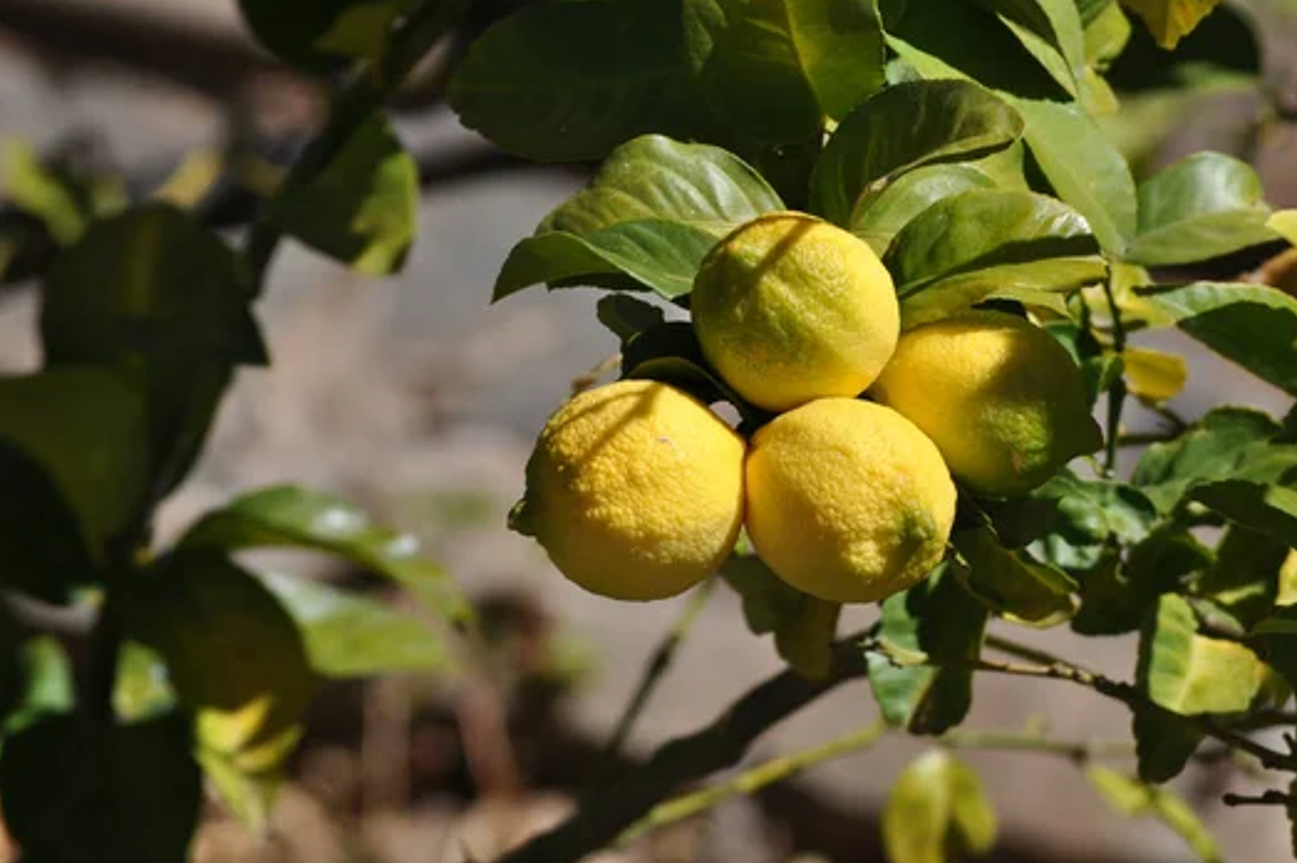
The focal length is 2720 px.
> For this photo, is the stem near (1084, 680) or the ripe lemon near (993, 400) closer to the camera? Reply in plain English.
The ripe lemon is the nearer one.
> Does a 4 centimetres opening suffice to grasp the ripe lemon near (993, 400) across its width?
no
> In the real world, how wide is the stem near (1084, 680), in cm? Reply in plain English.
Approximately 0.5 centimetres.
> What's the biggest dimension of the cluster of lemon near (822, 437), in cm? Reply in plain English.
Approximately 16.6 centimetres.
